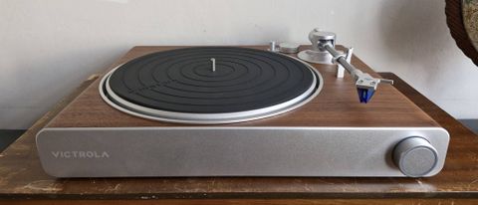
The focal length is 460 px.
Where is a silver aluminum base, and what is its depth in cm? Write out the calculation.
Location: (228, 150)
Endpoints: (40, 153), (446, 147)
Apparent size = sqrt((446 - 40)**2 + (153 - 147)**2) = 406 px
True size ~ 45.0 cm
Distance from the camera = focal length * true size / apparent size = 460 * 45.0 / 406 = 51.0 cm
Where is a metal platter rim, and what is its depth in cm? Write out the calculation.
Location: (210, 117)
Endpoints: (111, 105), (318, 94)
Apparent size = sqrt((318 - 111)**2 + (105 - 94)**2) = 207 px
True size ~ 24.2 cm
Distance from the camera = focal length * true size / apparent size = 460 * 24.2 / 207 = 53.8 cm
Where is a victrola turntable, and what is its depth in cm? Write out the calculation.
Location: (243, 118)
Endpoints: (37, 136), (431, 118)
Apparent size = sqrt((431 - 37)**2 + (136 - 118)**2) = 394 px
True size ~ 44.7 cm
Distance from the camera = focal length * true size / apparent size = 460 * 44.7 / 394 = 52.2 cm
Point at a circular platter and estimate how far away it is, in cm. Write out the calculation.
Location: (209, 85)
Endpoints: (100, 89), (321, 83)
Apparent size = sqrt((321 - 100)**2 + (89 - 83)**2) = 221 px
True size ~ 29.0 cm
Distance from the camera = focal length * true size / apparent size = 460 * 29.0 / 221 = 60.4 cm
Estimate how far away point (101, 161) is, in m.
0.518
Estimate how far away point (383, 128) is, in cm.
51.1
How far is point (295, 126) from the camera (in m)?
0.512
